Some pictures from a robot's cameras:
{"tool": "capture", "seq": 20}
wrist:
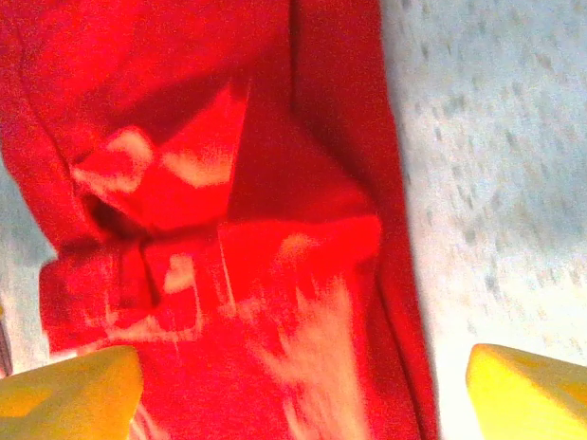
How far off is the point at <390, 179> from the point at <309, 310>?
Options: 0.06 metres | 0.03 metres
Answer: 0.06 metres
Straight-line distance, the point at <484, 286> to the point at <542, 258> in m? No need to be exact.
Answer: 0.02 metres
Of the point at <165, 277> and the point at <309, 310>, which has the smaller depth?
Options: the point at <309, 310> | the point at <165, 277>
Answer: the point at <309, 310>
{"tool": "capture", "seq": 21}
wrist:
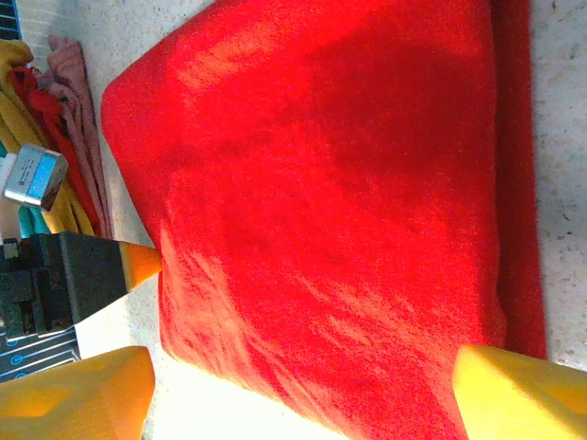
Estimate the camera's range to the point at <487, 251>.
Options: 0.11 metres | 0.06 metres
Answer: 0.11 metres
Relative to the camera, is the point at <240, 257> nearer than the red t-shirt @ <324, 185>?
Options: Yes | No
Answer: No
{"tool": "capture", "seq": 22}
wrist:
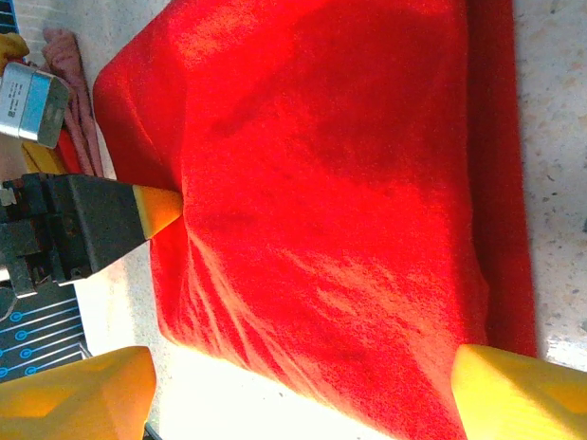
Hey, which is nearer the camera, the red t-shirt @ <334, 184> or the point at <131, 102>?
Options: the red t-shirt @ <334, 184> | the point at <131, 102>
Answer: the red t-shirt @ <334, 184>
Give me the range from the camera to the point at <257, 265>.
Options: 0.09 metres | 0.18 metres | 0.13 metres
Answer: 0.18 metres
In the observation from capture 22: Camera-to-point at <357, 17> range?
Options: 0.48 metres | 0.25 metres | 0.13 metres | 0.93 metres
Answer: 0.13 metres
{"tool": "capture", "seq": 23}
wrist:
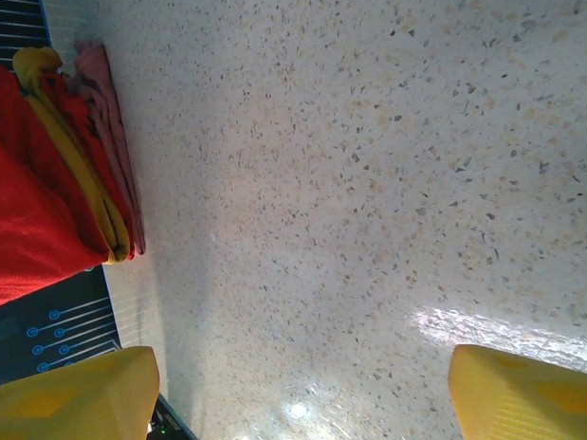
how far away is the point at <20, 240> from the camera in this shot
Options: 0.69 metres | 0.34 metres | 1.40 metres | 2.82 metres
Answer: 0.34 metres
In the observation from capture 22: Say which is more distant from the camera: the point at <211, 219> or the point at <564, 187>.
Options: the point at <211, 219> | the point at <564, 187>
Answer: the point at <211, 219>
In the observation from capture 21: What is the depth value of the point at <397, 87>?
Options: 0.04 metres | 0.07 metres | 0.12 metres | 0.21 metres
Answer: 0.12 metres
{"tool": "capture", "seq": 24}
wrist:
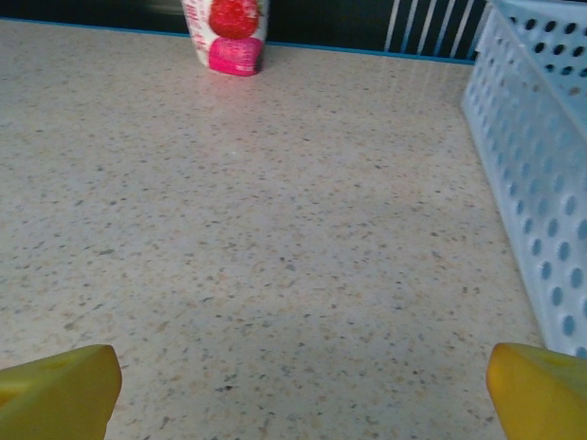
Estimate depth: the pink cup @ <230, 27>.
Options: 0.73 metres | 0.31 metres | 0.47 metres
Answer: 0.31 metres
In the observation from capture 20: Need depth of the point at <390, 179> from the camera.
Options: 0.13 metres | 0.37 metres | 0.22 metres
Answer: 0.13 metres
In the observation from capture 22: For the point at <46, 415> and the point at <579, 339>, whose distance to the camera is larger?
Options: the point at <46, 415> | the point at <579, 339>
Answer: the point at <579, 339>
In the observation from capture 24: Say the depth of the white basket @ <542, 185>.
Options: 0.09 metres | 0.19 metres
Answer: 0.19 metres
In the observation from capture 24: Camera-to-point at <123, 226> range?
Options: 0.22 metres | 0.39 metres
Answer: 0.22 metres
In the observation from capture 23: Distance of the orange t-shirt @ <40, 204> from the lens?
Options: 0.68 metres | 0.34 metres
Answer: 0.34 metres
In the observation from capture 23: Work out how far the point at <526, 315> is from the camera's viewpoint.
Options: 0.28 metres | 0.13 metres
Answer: 0.13 metres
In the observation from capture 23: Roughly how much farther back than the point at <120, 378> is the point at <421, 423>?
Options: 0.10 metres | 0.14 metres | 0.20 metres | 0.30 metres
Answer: 0.10 metres
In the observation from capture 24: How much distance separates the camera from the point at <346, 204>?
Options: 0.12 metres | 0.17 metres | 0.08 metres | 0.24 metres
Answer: 0.24 metres
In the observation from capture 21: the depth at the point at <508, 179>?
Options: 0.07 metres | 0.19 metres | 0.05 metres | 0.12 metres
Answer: 0.12 metres
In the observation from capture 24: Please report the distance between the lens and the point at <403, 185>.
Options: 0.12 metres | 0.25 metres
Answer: 0.25 metres
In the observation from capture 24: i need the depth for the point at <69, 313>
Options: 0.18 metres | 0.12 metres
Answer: 0.18 metres
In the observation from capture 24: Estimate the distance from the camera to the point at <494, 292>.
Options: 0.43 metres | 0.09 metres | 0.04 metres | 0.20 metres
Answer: 0.20 metres
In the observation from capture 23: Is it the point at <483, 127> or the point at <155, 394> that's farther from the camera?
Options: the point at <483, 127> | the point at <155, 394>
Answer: the point at <483, 127>
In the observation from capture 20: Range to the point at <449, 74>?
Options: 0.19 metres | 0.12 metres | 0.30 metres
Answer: 0.12 metres
